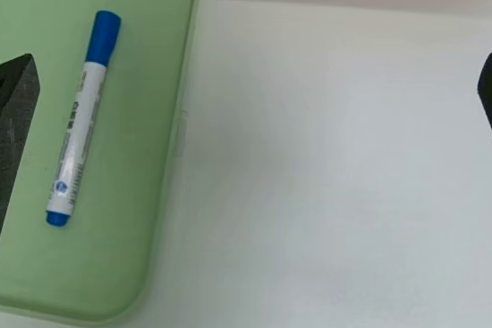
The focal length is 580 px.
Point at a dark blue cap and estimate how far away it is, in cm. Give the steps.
Pixel: (105, 32)
Endpoints: (97, 63), (110, 11)
Span in the image = √((110 - 97)² + (63 - 11)²) = 54 px
Real span ≈ 3.7 cm
Distance from the camera = focal length × real span / span in the image = 580 × 3.7 / 54 = 39.7 cm
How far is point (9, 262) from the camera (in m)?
0.37
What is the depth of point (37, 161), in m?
0.39
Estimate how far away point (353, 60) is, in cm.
38.6
